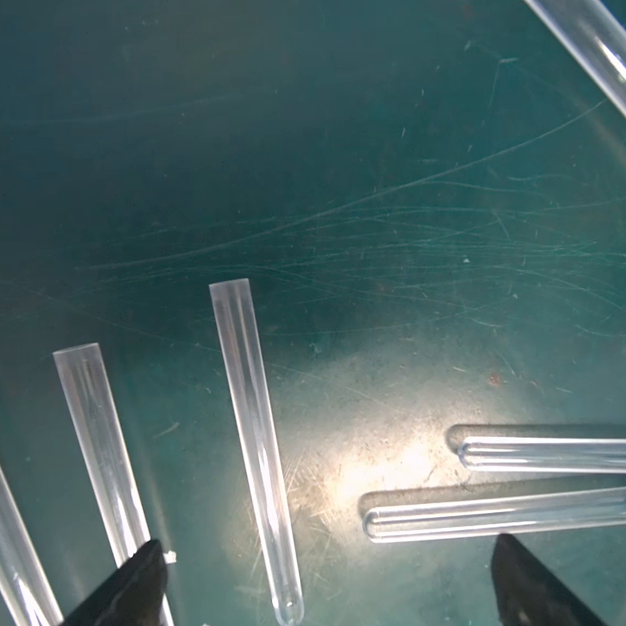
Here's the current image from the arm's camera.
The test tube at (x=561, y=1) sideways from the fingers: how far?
Right by 8.9 cm.

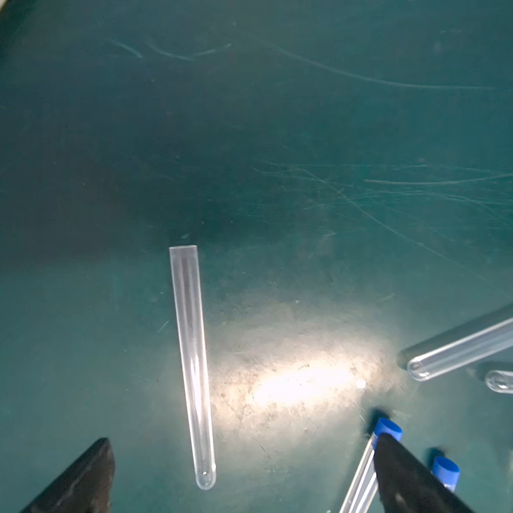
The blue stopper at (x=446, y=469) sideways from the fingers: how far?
Right by 14.3 cm.

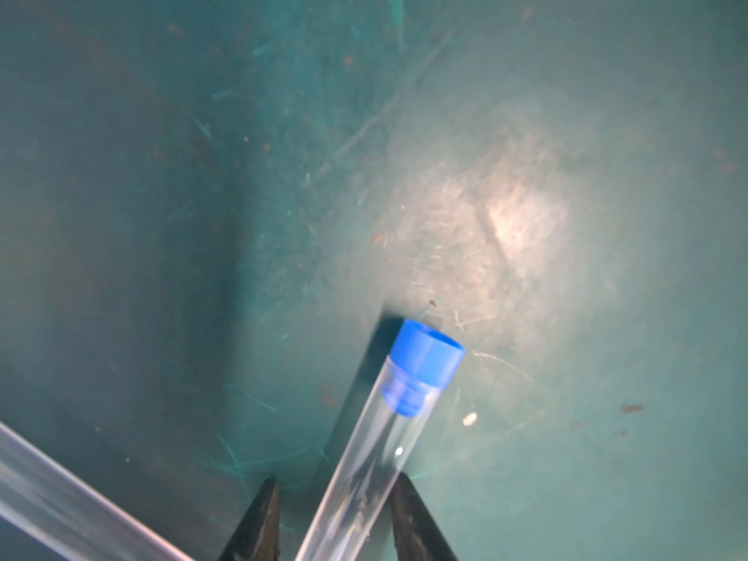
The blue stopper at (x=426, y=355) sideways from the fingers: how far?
Right by 2.1 cm.

